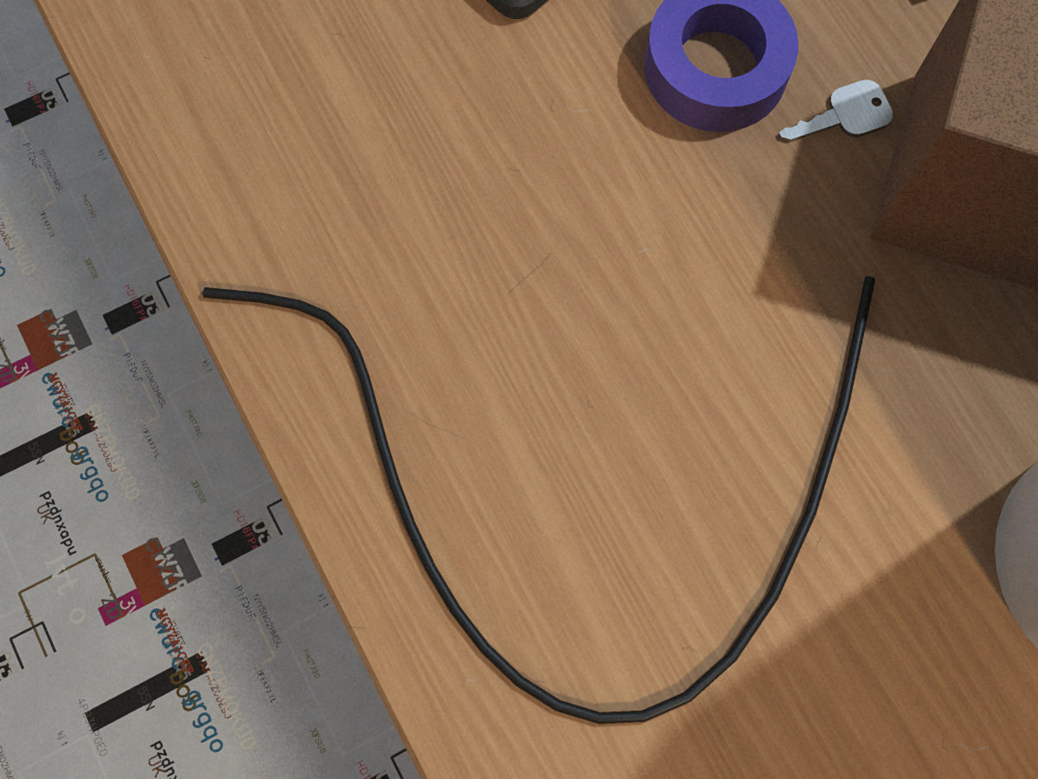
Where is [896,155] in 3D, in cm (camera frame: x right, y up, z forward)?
(14.2, 8.8, 47.9)

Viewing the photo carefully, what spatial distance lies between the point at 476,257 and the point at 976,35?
0.19 metres

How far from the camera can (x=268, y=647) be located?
1.04 m

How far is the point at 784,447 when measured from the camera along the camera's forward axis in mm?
455

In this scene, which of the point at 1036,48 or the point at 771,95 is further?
the point at 771,95

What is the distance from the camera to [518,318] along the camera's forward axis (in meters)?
0.47

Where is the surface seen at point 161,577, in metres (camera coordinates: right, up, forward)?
(-0.296, -0.156, 1.059)

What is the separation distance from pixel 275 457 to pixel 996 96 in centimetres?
26.7

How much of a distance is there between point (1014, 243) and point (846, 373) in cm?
7.3

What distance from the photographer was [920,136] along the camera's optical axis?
17.26 inches

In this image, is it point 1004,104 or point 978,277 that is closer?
point 1004,104

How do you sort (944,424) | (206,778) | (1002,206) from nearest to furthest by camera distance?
(1002,206), (944,424), (206,778)

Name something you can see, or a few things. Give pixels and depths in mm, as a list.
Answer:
- key [848, 112]: 492 mm

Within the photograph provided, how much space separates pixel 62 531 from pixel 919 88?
0.83 m

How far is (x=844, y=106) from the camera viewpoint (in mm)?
492

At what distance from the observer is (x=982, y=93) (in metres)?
0.40

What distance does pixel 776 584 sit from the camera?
0.44 m

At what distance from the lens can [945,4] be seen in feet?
1.67
